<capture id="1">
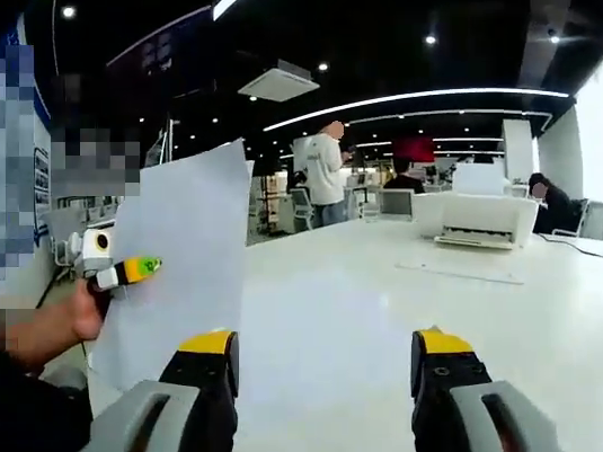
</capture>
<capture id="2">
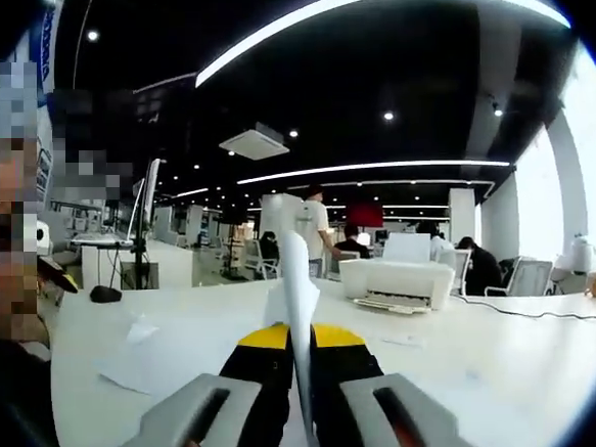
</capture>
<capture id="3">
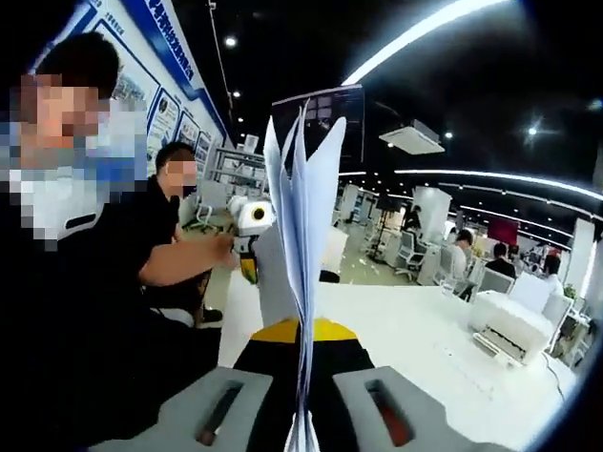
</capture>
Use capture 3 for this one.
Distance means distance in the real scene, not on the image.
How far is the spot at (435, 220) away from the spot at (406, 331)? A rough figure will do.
5.6 m.
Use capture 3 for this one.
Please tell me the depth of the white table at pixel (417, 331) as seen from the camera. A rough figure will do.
0.5 m.
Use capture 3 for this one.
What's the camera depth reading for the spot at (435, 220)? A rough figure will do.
4.9 m.
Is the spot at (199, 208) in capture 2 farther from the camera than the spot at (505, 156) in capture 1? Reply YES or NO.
YES.
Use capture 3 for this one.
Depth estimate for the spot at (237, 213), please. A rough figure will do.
0.4 m.
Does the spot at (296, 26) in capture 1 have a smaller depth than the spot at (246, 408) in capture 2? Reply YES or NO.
NO.
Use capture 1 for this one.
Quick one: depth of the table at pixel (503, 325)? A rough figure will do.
0.2 m.
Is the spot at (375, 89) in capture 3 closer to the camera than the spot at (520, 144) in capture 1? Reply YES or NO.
YES.
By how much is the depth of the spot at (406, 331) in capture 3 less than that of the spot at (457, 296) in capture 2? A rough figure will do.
0.2 m.
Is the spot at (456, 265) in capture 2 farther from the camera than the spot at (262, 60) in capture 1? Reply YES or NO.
NO.
